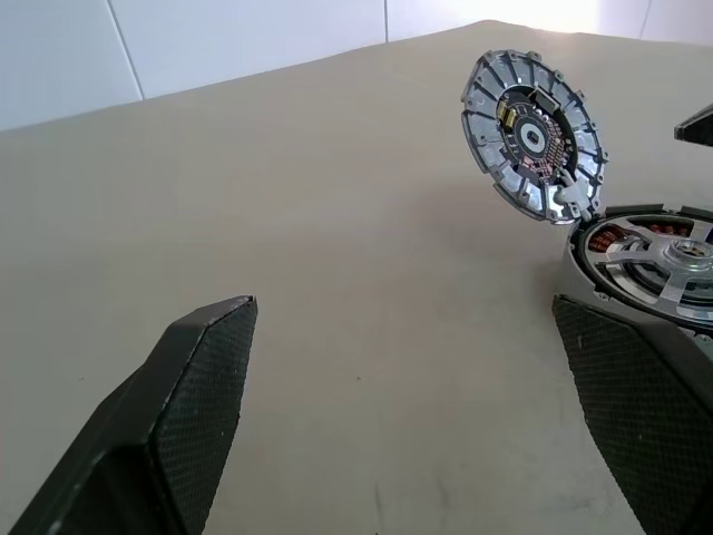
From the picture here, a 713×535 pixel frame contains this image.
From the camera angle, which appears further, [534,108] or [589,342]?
[534,108]

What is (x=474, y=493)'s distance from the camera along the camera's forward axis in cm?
13.4

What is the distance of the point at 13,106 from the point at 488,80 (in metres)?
0.52

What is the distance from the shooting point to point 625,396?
0.07 meters

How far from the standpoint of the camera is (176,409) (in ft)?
0.20

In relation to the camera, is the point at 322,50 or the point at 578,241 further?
the point at 322,50

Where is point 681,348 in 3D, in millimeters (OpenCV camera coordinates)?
(52, 12, 68)

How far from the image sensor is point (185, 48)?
0.53 m

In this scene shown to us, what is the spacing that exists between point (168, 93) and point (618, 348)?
1.972 feet

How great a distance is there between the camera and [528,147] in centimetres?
18.6

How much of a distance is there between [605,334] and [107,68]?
0.58 m

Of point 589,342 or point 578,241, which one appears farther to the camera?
point 578,241

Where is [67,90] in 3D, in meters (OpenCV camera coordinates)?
(-0.324, -0.207, 0.480)

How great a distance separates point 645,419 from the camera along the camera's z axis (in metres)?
0.07

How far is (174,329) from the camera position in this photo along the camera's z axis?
75mm

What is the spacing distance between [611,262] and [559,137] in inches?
2.34

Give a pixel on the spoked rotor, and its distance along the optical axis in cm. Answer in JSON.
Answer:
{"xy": [658, 258], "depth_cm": 18.3}

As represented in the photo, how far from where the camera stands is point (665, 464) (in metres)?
0.07
